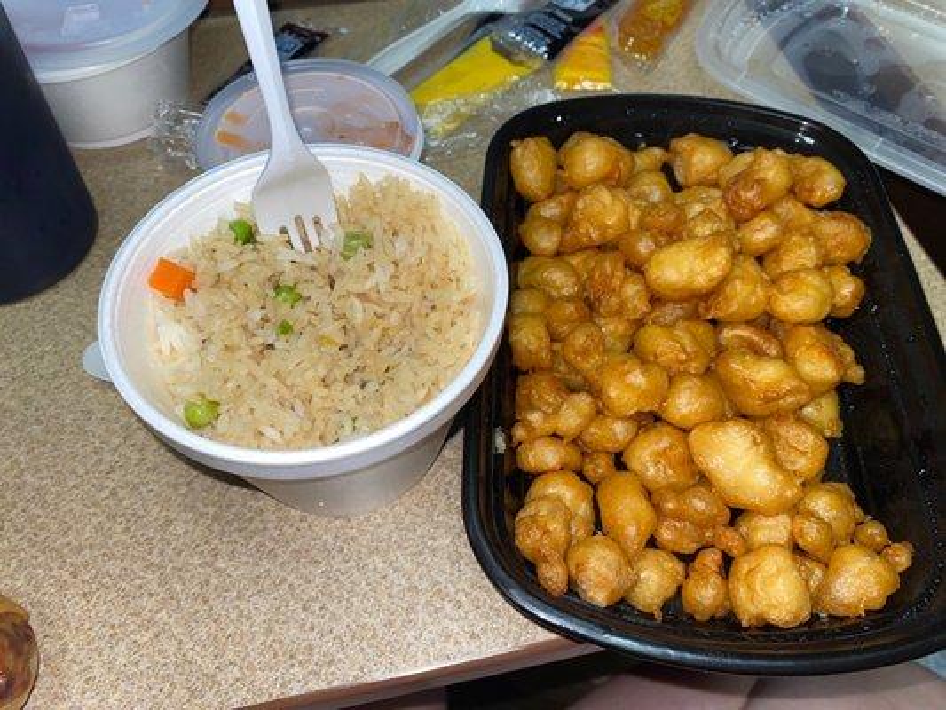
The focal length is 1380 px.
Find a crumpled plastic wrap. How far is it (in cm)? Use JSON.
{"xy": [174, 134], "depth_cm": 56.0}
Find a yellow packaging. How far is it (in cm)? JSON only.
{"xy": [465, 86], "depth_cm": 58.2}
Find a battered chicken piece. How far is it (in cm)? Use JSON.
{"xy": [744, 465], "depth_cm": 44.8}
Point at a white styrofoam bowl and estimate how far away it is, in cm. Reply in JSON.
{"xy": [325, 464], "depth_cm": 40.5}
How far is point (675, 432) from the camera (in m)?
0.462
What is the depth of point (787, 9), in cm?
62.0
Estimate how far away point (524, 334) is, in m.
0.480
